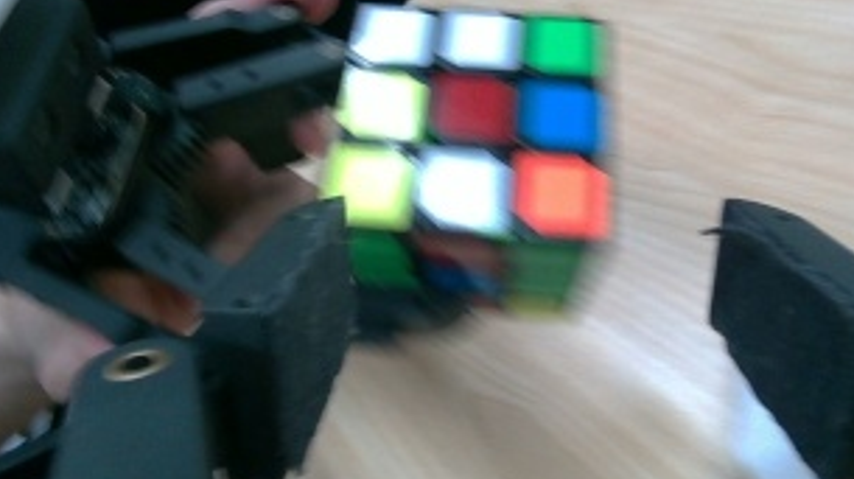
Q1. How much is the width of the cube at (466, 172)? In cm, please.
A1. 6.3 centimeters

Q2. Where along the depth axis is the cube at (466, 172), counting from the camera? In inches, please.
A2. 5.5 inches

